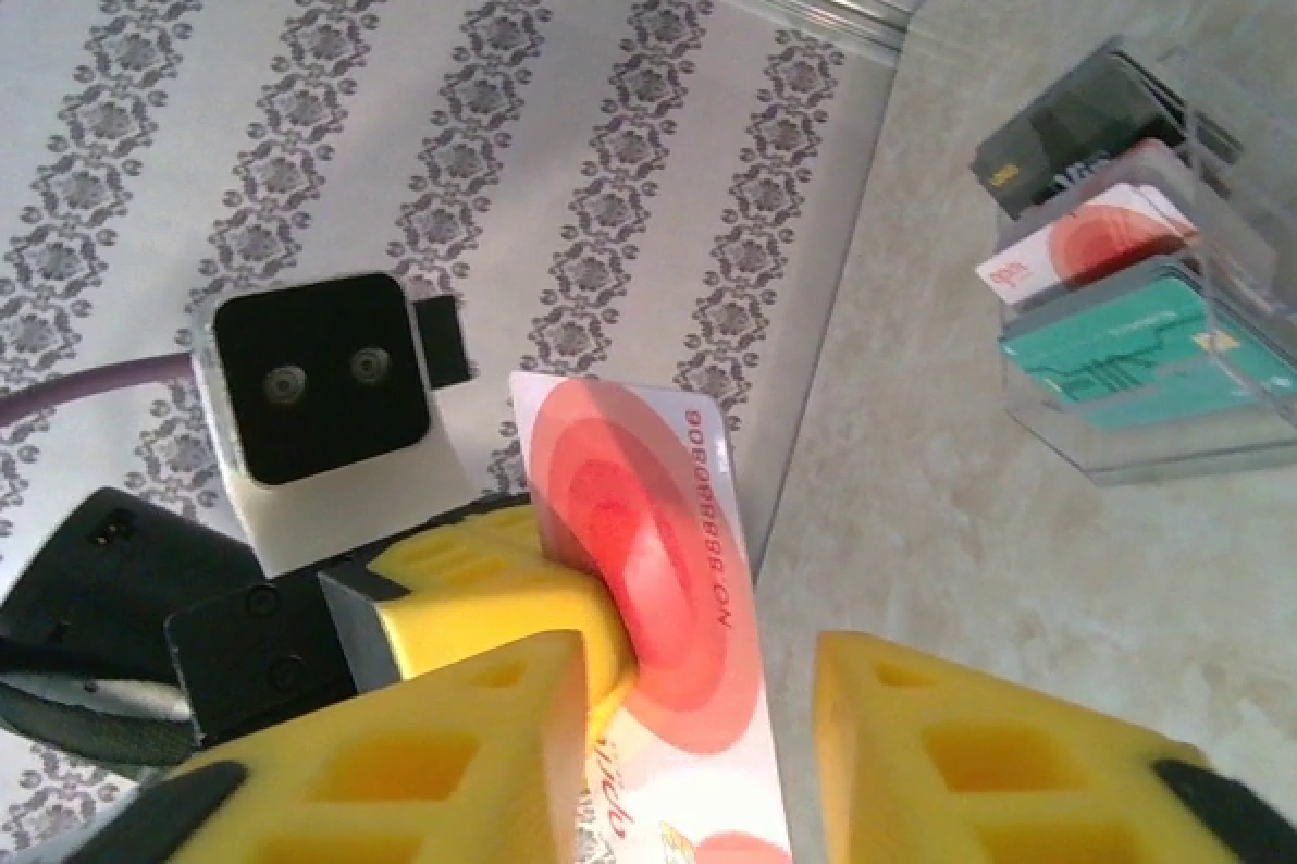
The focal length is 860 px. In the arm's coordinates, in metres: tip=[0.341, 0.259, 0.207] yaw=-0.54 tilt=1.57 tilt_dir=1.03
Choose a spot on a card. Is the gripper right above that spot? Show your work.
Card: pixel (653, 560)
Where the gripper would land: right of the image
Offset right in the image ~ -0.003 m
Offset up in the image ~ 0.021 m
Image right, in the arm's axes = (cos(yaw), sin(yaw)) = (cos(-0.54), sin(-0.54)) = (0.858, -0.514)
Image up, in the arm's axes = (-sin(yaw), cos(yaw)) = (0.514, 0.858)
Move = offset right * image right + offset up * image up = -0.003 * (0.858, -0.514) + 0.021 * (0.514, 0.858) = (0.008, 0.020) m
Target = tip + move = (0.341, 0.259) + (0.008, 0.020) = (0.349, 0.279) m
Distance to move = sqrt(0.008**2 + 0.020**2) = 0.022 m
Lined up (within 0.02 m)? 0.022 >= 0.02, so no
